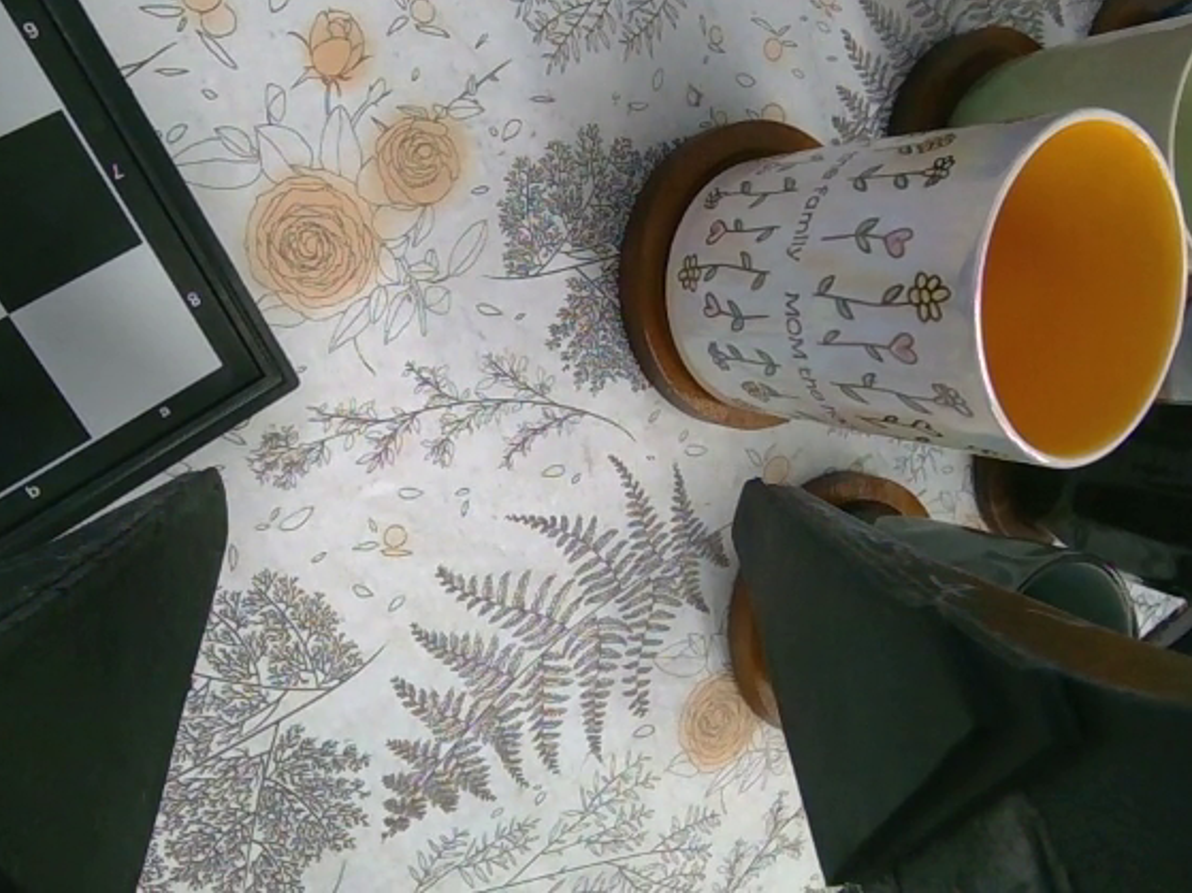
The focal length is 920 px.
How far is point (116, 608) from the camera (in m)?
0.107
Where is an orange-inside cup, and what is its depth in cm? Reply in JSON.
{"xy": [1080, 307], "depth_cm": 25.6}
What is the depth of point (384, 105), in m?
0.269
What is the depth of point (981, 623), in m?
0.086
